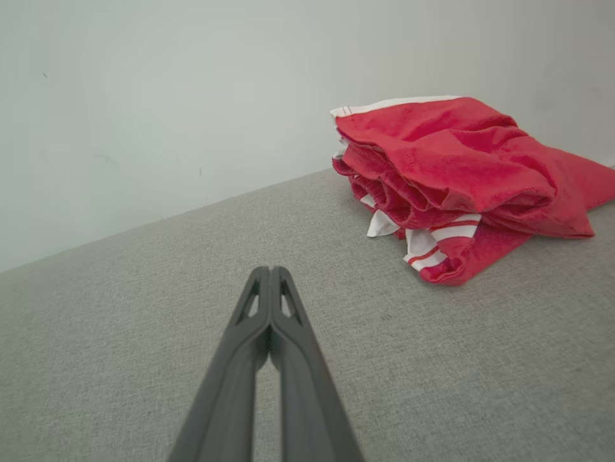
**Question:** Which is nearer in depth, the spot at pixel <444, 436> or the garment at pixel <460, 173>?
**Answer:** The spot at pixel <444, 436>.

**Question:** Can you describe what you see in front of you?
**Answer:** I see a crumpled red cloth with white trim lying on a grey, textured surface by a pale wall, with my gripper's two fingers pointing towards the surface.

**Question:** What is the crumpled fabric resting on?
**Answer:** A grey, textured surface

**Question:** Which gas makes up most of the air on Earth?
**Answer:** Nitrogen

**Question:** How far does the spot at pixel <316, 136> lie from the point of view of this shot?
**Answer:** About 62.7 centimetres.

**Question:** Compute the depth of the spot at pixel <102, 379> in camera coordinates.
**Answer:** About 21.5 centimetres.

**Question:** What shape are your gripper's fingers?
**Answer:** They are long and slim, narrowing towards the tips.

